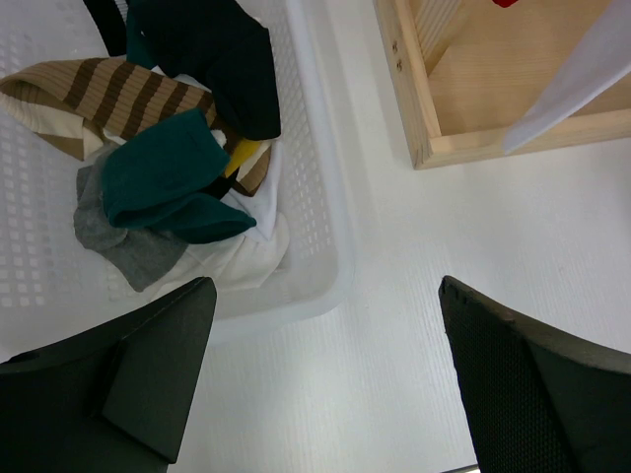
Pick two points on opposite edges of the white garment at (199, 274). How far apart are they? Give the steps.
Real size ≈ 13.6 cm
Opposite edges: (149, 293), (287, 243)
Size in the image = sqrt((287 - 149)^2 + (293 - 243)^2) = 147 px
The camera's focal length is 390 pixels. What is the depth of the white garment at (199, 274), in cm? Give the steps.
Distance = focal length * real size / size in the image = 390 * 13.6 / 147 = 36.1 cm
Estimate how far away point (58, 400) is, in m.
0.065
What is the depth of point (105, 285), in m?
0.355
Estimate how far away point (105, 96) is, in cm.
33.6
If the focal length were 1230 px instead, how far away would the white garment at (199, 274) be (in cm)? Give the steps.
Distance = focal length * real size / size in the image = 1230 * 13.6 / 147 = 113.8 cm
